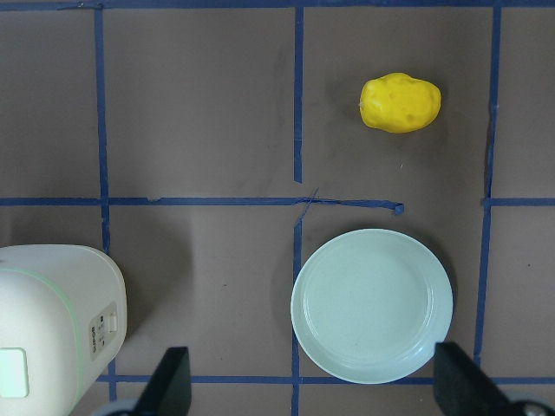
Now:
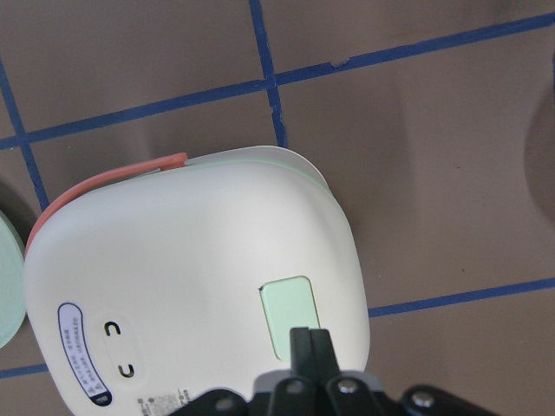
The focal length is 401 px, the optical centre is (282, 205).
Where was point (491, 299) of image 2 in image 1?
[239, 384]
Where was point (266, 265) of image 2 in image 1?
[1, 339]
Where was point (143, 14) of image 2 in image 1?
[26, 139]
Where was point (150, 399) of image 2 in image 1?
out of view
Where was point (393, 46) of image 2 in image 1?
[190, 196]
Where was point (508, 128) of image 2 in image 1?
[261, 266]
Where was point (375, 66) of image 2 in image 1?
[176, 206]
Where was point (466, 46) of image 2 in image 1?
[238, 207]
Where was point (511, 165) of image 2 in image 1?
[261, 290]
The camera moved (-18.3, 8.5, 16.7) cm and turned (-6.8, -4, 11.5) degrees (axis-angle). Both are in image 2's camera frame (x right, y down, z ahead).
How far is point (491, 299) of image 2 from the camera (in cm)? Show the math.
Match in image 1: (239, 384)
Lens distortion: small
Corrected for the turn = (239, 384) rotated by (6.8, 4, -11.5) degrees = (298, 331)
Shift in x = 298 - 491 = -193 px
Pixels from centre = 298 - 282 = 16 px
Depth = (focal length × move right - pixels from centre × move ahead) / shift = (401 × (-18.3) - 16 × 16.7) / (-193) = (-7338.3 - 267.2) / (-193) = -7605.5 / (-193) = 39.4 cm
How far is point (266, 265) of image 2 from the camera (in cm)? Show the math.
Match in image 1: (1, 339)
Lens distortion: small
Corrected for the turn = (1, 339) rotated by (6.8, 4, -11.5) degrees = (75, 330)
Shift in x = 75 - 266 = -191 px
Pixels from centre = 75 - 282 = -207 px
Depth = (focal length × move right - pixels from centre × move ahead) / shift = (401 × (-18.3) - (-207) × 16.7) / (-191) = (-7338.3 - (-3456.9)) / (-191) = -3881.4 / (-191) = 20.3 cm
